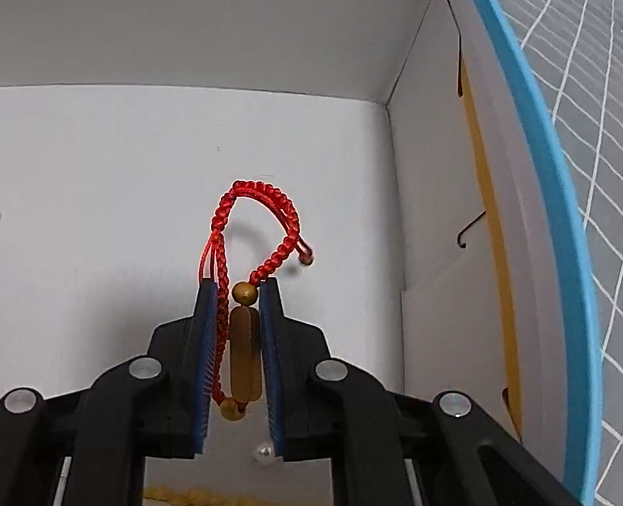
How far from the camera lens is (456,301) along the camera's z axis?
14.2cm

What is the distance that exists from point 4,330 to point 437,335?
0.660ft

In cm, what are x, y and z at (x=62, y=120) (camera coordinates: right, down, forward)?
(-14.5, -7.5, 19.4)

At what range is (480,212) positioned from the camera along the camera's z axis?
0.13 metres

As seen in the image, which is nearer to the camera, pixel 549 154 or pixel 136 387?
pixel 136 387

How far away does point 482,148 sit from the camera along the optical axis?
0.12 metres

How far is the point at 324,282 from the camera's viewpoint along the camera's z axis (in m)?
0.19

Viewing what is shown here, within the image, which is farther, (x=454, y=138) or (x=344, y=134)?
(x=344, y=134)

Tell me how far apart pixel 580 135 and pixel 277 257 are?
0.28m

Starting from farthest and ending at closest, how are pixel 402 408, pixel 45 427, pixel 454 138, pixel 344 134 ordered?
pixel 344 134 > pixel 454 138 > pixel 402 408 > pixel 45 427

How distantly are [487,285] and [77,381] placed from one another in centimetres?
17.4

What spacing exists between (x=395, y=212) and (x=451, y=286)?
0.07 m

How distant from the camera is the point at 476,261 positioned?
129mm

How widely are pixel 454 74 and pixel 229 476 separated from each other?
0.19 meters

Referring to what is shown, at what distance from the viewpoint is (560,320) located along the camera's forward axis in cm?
8.4

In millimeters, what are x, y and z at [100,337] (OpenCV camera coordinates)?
(-96, 42, 166)

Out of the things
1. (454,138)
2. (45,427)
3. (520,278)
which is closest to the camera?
(45,427)

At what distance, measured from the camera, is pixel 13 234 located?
0.17 metres

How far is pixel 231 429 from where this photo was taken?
6.50 inches

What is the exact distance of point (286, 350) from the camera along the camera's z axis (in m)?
0.09

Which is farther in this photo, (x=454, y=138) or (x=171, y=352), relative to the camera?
(x=454, y=138)

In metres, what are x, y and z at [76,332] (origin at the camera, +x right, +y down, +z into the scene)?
(-0.108, 0.041, 0.165)

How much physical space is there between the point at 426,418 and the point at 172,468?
0.430ft
